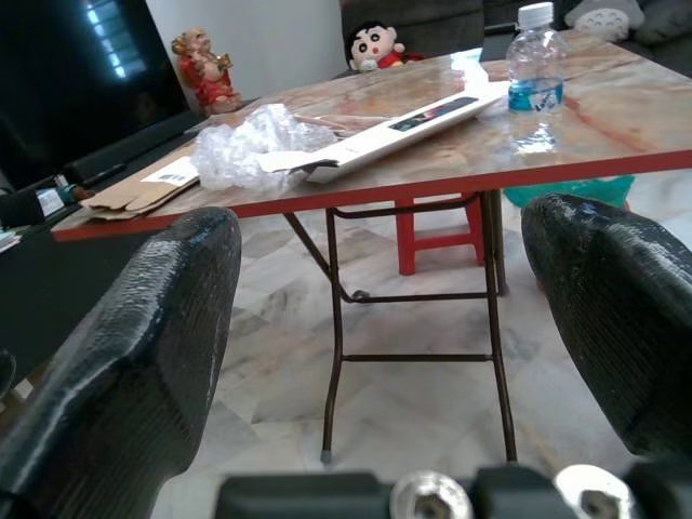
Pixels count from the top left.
**Question:** Find the distance between point (647, 409) and the camera.
**Answer:** 6.4 cm

**Question:** Tell me the distance between the camera and point (169, 306).
**Answer:** 6.0 cm

**Question:** Point (624, 221) closer than point (575, 145)? Yes or no?
**Answer:** yes

**Question:** Estimate the camera's range to point (541, 233).
**Answer:** 9.0 cm

**Question:** Find the depth of point (212, 268).
**Answer:** 7.6 cm

**Question:** What is the depth value of point (424, 161)?
**Answer:** 48.5 cm

